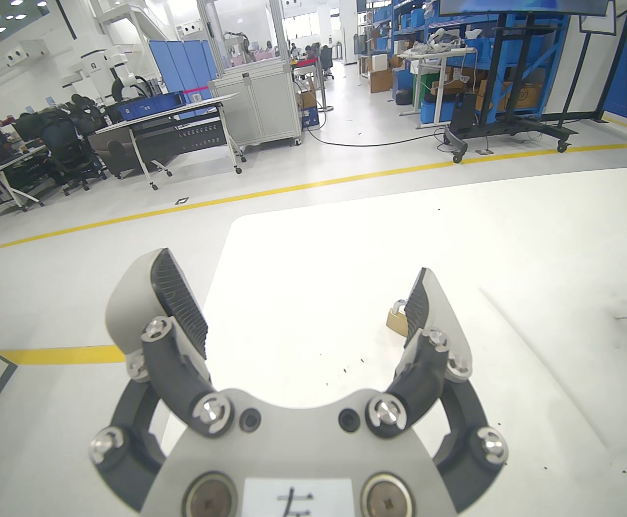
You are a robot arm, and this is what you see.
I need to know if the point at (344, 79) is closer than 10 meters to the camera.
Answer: Yes
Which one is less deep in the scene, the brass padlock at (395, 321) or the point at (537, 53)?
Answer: The brass padlock at (395, 321)
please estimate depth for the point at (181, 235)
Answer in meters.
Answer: ~1.95 meters
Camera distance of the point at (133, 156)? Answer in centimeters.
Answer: ~310 centimeters
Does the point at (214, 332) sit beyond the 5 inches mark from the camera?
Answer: Yes
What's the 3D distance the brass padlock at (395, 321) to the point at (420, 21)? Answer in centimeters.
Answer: ~541 centimeters
